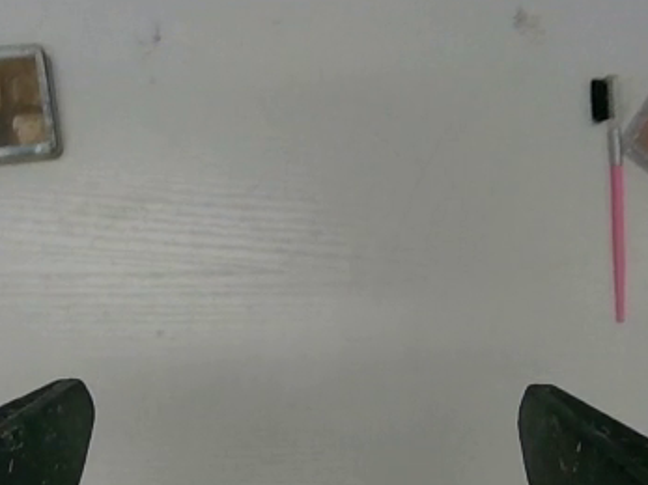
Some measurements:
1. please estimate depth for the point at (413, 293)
0.371 m
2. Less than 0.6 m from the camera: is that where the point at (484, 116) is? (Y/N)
Y
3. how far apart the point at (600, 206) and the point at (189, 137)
0.217 m
